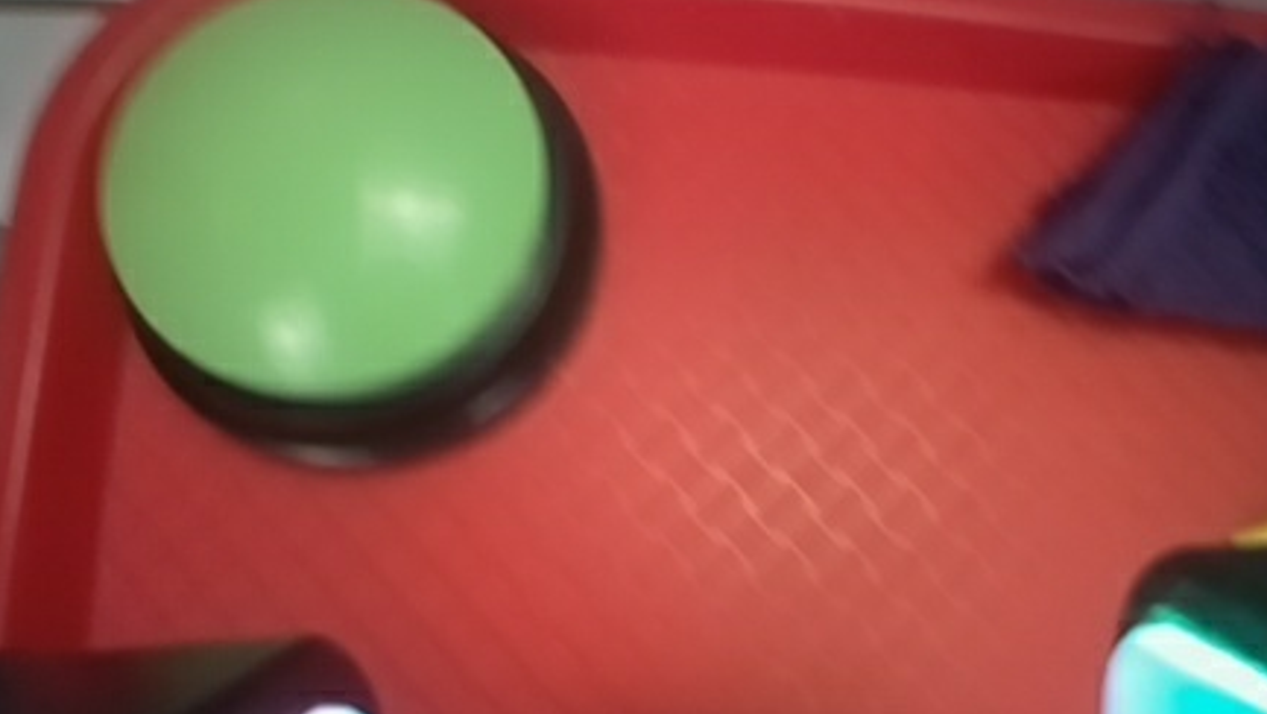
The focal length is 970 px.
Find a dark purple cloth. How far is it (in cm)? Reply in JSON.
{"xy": [1239, 209], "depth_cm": 18.7}
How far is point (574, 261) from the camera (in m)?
0.17
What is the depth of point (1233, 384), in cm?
19.7
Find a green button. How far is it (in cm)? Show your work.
Location: (329, 179)
Opposite edges: (126, 292), (524, 93)
Size in the image = sqrt((524 - 126)**2 + (292 - 93)**2) = 445 px
Physical size ~ 6.8 cm
Depth = focal length * physical size / size in the image = 970 * 6.8 / 445 = 14.8 cm
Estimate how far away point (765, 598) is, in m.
0.18
